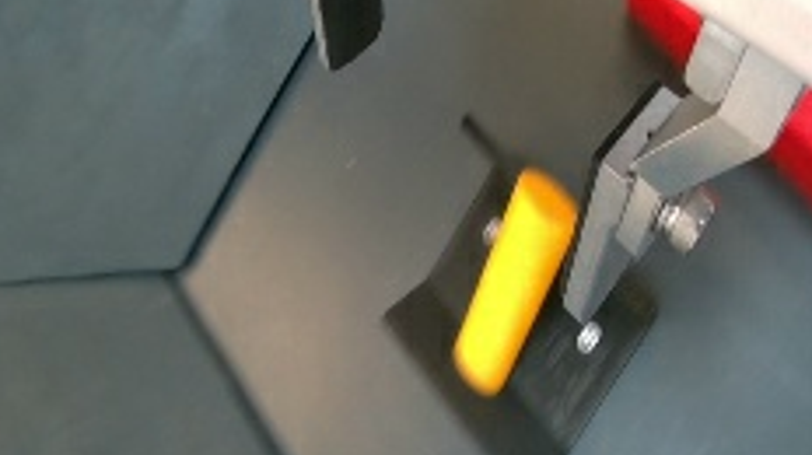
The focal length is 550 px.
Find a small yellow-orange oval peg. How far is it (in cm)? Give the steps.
Position in the image: (533, 239)
Opposite edges: (485, 273), (544, 295)
Size in the image = √((544 − 485)² + (295 − 273)²) = 63 px
True size ≈ 3.2 cm
Distance = focal length × true size / size in the image = 550 × 3.2 / 63 = 27.9 cm
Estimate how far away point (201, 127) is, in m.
0.419
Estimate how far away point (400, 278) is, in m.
0.375
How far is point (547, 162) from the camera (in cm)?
34.5
